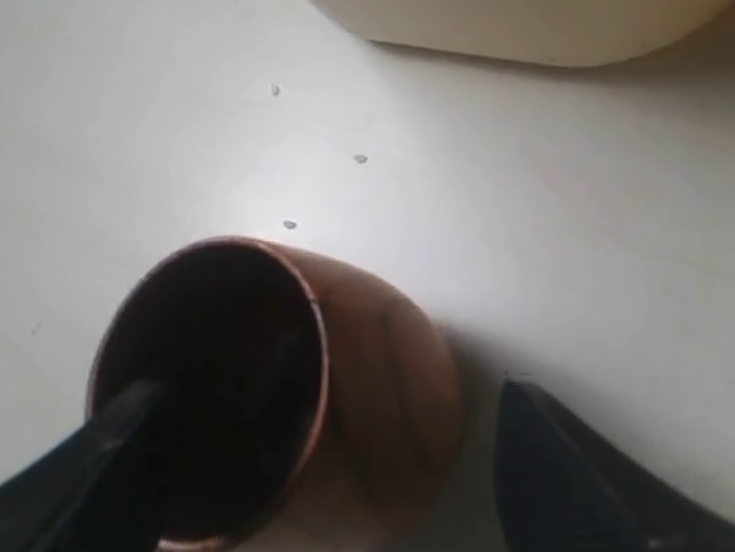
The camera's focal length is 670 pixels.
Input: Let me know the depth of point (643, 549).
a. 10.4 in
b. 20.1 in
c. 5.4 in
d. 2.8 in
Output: d.
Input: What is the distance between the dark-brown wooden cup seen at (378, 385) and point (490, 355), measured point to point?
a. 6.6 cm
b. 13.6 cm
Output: a.
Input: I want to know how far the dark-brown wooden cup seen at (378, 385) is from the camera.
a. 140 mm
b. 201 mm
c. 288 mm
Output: a.
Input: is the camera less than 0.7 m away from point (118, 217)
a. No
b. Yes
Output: b.
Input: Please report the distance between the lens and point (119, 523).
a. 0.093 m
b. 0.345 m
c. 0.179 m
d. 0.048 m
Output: a.
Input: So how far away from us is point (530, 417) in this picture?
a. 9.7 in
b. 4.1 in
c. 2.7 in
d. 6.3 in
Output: b.
